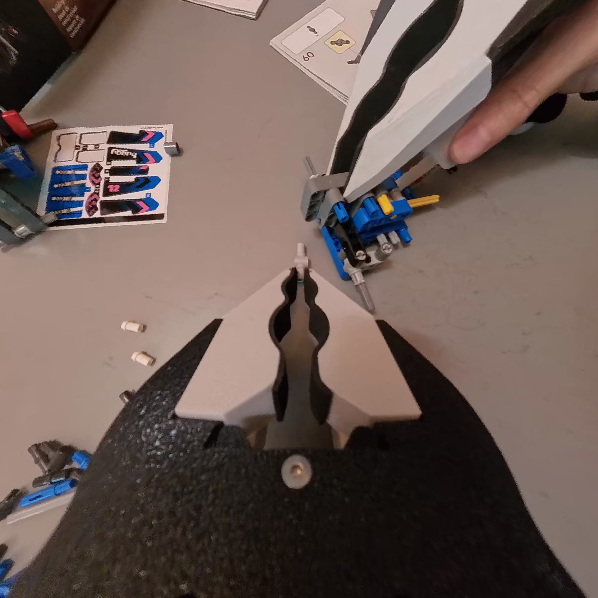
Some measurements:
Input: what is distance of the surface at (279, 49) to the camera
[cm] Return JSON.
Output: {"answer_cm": 19.8}
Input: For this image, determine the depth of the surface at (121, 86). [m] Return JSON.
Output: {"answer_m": 0.189}
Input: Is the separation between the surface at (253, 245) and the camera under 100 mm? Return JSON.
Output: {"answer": false}
